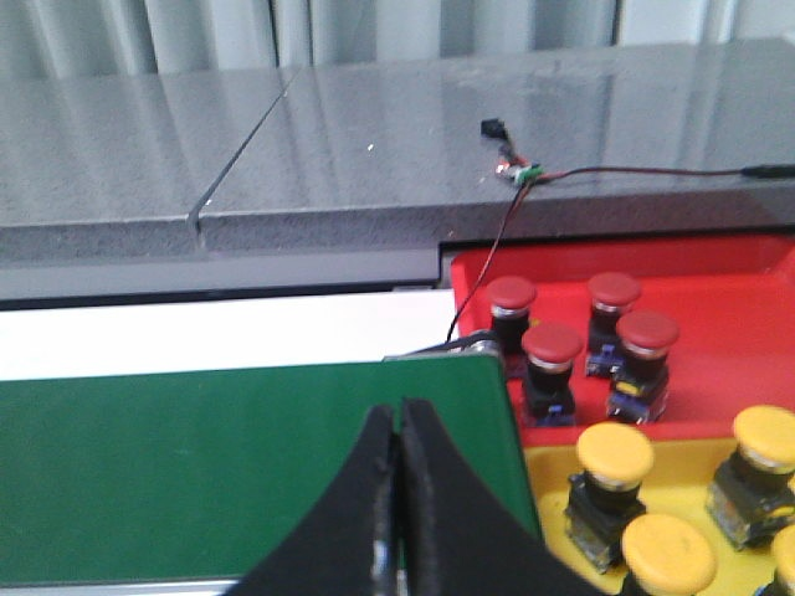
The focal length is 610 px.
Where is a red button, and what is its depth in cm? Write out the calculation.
Position in the image: (553, 342)
Edge pixels: (523, 335), (580, 349)
Size in the image = sqrt((580 - 523)^2 + (349 - 335)^2) = 59 px
Real size ≈ 3.7 cm
Distance from the camera = focal length * real size / size in the image = 610 * 3.7 / 59 = 38.3 cm
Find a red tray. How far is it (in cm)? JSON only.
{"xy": [727, 286], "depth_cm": 57.2}
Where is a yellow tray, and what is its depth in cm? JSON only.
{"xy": [675, 487], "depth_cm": 38.5}
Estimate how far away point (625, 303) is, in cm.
43.6
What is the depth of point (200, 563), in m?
0.28
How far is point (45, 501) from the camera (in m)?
0.32
